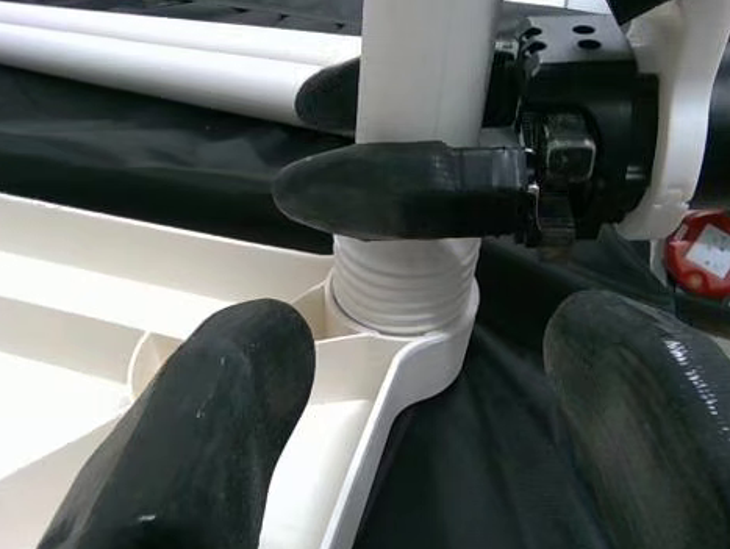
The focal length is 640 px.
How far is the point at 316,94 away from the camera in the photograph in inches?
8.47

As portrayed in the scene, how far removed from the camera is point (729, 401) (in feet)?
0.21

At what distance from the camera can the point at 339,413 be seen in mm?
206

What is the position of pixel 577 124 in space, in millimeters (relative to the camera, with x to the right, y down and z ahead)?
(53, -38, 158)

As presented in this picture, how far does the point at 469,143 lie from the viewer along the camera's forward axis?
0.567ft

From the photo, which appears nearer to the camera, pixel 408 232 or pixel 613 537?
pixel 613 537

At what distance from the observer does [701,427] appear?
6.2cm

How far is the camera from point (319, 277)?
9.52 inches

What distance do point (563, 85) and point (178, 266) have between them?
0.515ft

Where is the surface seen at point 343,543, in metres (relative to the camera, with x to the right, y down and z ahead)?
(-0.005, 0.066, 0.154)

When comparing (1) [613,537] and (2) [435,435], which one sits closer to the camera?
(1) [613,537]

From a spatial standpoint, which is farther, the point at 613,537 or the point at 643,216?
the point at 643,216

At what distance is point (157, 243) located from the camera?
0.794 ft

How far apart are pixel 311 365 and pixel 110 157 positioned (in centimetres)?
22.1

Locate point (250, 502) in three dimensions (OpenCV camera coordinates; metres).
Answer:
(-0.013, 0.025, 0.070)

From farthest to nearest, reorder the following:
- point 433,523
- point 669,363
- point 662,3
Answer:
point 433,523 → point 662,3 → point 669,363

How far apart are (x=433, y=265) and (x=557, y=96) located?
0.06 m

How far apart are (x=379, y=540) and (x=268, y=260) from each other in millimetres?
110

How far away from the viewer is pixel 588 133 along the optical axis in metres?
0.16

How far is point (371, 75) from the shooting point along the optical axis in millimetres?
167

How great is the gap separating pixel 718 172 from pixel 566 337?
0.347 ft

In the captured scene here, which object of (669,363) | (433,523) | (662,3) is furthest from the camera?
(433,523)

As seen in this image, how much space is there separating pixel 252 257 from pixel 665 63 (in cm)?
15.4
